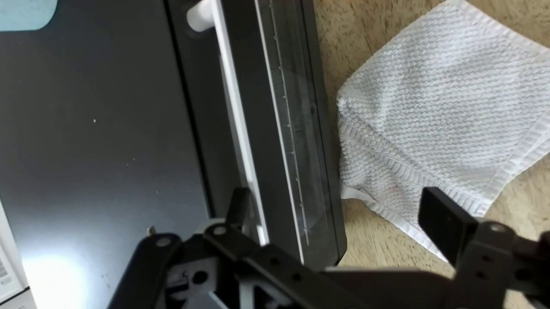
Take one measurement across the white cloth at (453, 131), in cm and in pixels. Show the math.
Real span ≈ 16.0 cm
Edge pixels: (377, 52), (504, 184)
Span in the image = √((504 − 377)² + (184 − 52)²) = 183 px
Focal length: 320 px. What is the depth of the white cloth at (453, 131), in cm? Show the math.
Depth = focal length × real span / span in the image = 320 × 16.0 / 183 = 28.0 cm
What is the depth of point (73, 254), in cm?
23.1
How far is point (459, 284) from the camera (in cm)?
7.8
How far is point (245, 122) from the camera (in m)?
0.133
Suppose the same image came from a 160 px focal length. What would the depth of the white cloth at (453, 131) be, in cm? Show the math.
Depth = focal length × real span / span in the image = 160 × 16.0 / 183 = 14.0 cm
